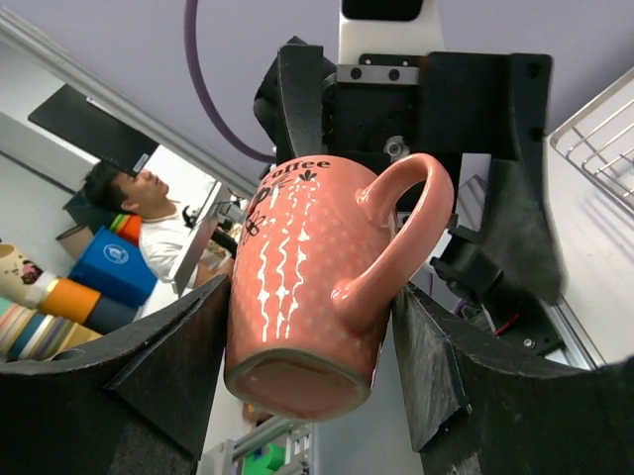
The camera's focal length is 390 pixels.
Ranking the surface at (83, 142) and the surface at (448, 58) by depth, the farther comes out as the surface at (83, 142).
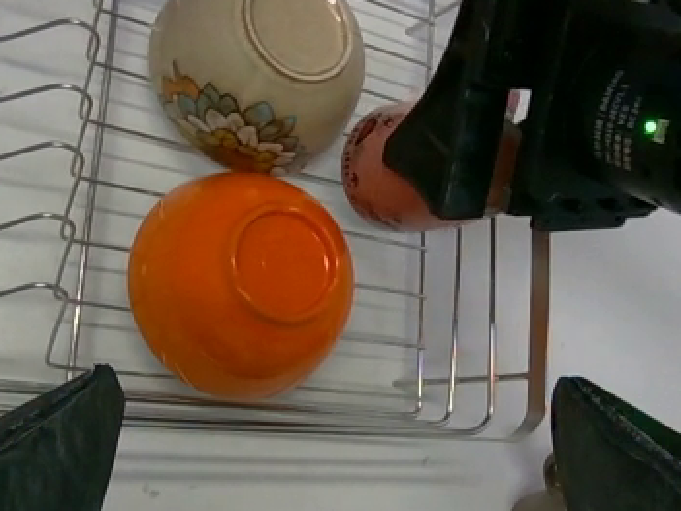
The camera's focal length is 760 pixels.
Ranking the surface at (668, 94) and the surface at (588, 399) by depth, the farther comes out as the surface at (668, 94).
